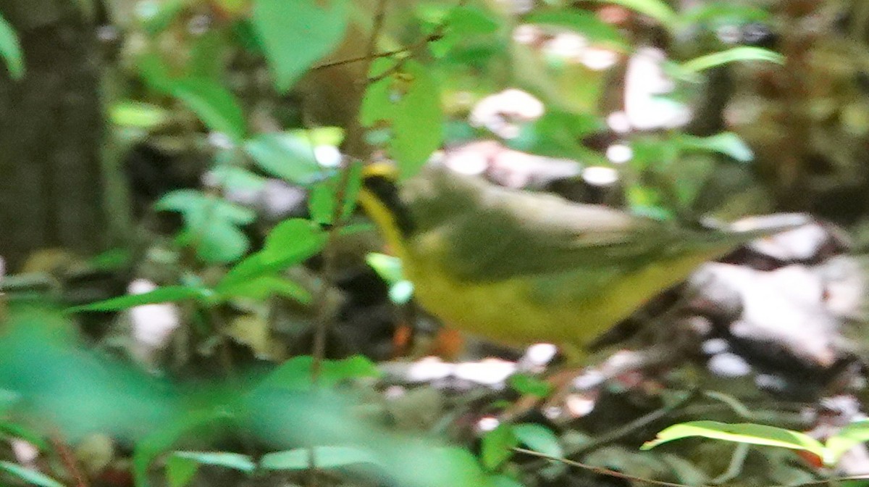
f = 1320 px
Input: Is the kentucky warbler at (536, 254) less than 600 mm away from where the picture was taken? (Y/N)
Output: Y
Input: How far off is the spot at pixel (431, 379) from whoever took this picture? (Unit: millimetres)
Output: The depth is 352 mm.
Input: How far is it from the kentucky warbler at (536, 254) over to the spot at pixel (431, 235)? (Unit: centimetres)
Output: The distance is about 3.0 cm.
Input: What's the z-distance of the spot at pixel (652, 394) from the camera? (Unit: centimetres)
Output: It's about 34.7 cm away.
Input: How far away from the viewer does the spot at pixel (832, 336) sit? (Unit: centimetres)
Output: That's 36.9 cm.
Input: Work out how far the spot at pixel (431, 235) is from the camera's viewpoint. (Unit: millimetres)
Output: Somewhere near 370 mm.
